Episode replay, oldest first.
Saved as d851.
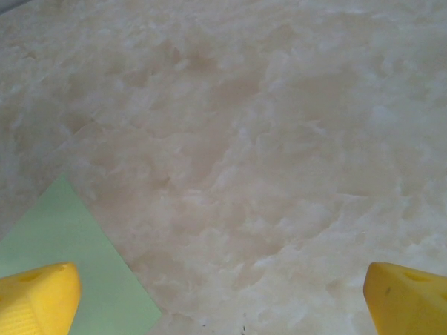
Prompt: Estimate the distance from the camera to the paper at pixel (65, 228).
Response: Roughly 301 millimeters.

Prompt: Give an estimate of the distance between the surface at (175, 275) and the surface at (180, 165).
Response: About 99 millimeters.

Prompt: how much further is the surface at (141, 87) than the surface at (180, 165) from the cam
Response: by 45 millimeters

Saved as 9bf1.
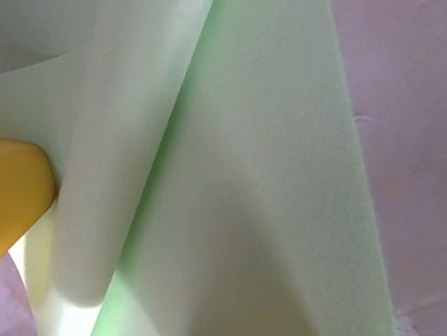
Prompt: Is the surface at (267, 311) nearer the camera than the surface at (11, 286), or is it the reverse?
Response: Closer: the surface at (267, 311)

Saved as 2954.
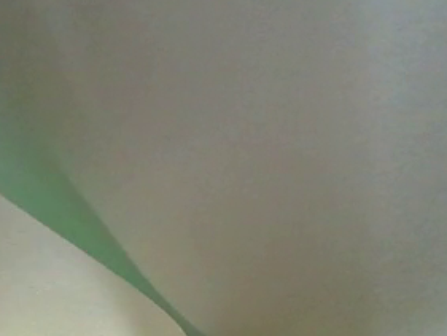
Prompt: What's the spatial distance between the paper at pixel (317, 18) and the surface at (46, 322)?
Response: ~66 millimeters

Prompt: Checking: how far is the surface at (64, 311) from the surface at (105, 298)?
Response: Somewhere around 9 millimeters.

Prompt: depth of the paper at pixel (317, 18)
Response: I'd estimate 77 millimeters.

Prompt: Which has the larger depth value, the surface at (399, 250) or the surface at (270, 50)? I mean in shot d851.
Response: The surface at (270, 50) is further away.

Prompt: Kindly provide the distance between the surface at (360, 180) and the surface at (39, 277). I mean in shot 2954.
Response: Somewhere around 56 millimeters.

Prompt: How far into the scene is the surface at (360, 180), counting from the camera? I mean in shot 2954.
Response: 78 millimeters.

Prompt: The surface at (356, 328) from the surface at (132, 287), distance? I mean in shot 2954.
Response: My estimate is 34 millimeters.

